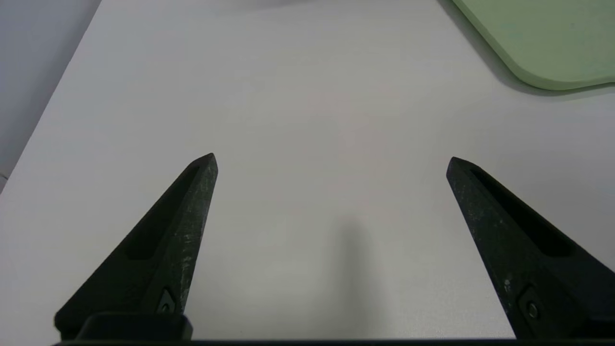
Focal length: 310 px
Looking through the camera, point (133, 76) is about 31.7 centimetres away.
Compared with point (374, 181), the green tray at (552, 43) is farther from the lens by 5.9 centimetres.
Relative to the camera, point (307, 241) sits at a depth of 19.3 centimetres.
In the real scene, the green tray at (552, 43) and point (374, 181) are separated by 21.8 centimetres, point to point.
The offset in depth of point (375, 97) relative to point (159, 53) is -7.7 centimetres.
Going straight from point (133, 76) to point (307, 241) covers 26.1 centimetres.
